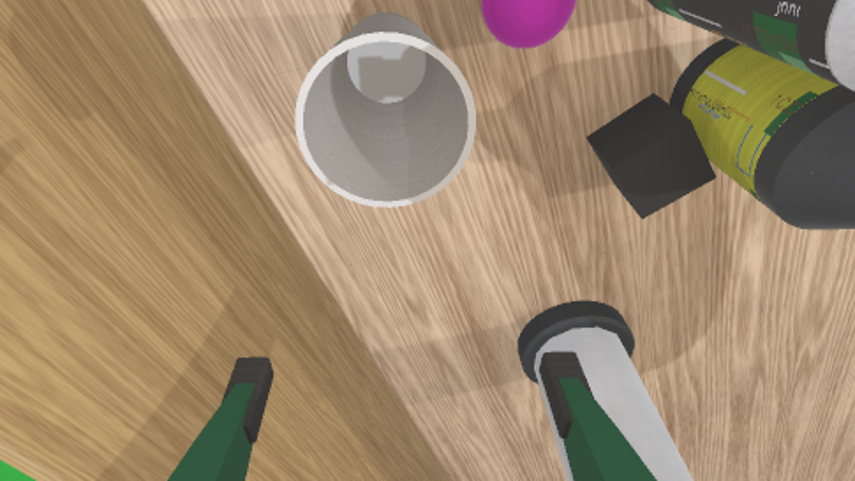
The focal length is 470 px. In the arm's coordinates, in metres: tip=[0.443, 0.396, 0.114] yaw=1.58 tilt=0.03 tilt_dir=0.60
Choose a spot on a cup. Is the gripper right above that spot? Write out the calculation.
Cup: pixel (385, 115)
Spot straight below the gripper: (395, 98)
Offset right in the image ≈ -0.006 m
Offset up in the image ≈ -0.004 m
Image right, in the arm's axes = (cos(yaw), sin(yaw)) = (cos(1.58), sin(1.58)) = (-0.009, 1.000)
Image up, in the arm's axes = (-sin(yaw), cos(yaw)) = (-1.000, -0.009)
Move = offset right × image right + offset up × image up = -0.006 × (-0.009, 1.000) + (-0.004) × (-1.000, -0.009) = (0.004, -0.006) m
New position = tip + move = (0.443, 0.396) + (0.004, -0.006) = (0.447, 0.390) m
Length of the move = √(0.004² + (-0.006)²) = 0.007 m
Lined up (within 0.02 m)? 0.007 < 0.02, so yes
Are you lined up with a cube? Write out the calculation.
Cube: pixel (653, 155)
Spot straight below the gripper: (395, 98)
Offset right in the image ≈ 0.135 m
Offset up in the image ≈ -0.021 m
Image right, in the arm's axes = (cos(yaw), sin(yaw)) = (cos(1.58), sin(1.58)) = (-0.009, 1.000)
Image up, in the arm's axes = (-sin(yaw), cos(yaw)) = (-1.000, -0.009)
Move = offset right × image right + offset up × image up = 0.135 × (-0.009, 1.000) + (-0.021) × (-1.000, -0.009) = (0.020, 0.135) m
New position = tip + move = (0.443, 0.396) + (0.020, 0.135) = (0.463, 0.531) m
Length of the move = √(0.020² + 0.135²) = 0.136 m
Lined up (within 0.02 m)? 0.136 ≥ 0.02, so no
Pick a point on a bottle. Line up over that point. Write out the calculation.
Bottle: pixel (827, 147)
Spot straight below the gripper: (395, 98)
Offset right in the image ≈ 0.167 m
Offset up in the image ≈ 0.009 m, after correcting for the viewing angle (in raw pixels, the point is below the landing spot)
Image right, in the arm's axes = (cos(yaw), sin(yaw)) = (cos(1.58), sin(1.58)) = (-0.009, 1.000)
Image up, in the arm's axes = (-sin(yaw), cos(yaw)) = (-1.000, -0.009)
Move = offset right × image right + offset up × image up = 0.167 × (-0.009, 1.000) + 0.009 × (-1.000, -0.009) = (-0.011, 0.167) m
New position = tip + move = (0.443, 0.396) + (-0.011, 0.167) = (0.432, 0.563) m
Length of the move = √((-0.011)² + 0.167²) = 0.167 m
Already lined up (within 0.02 m)? 0.167 ≥ 0.02, so no
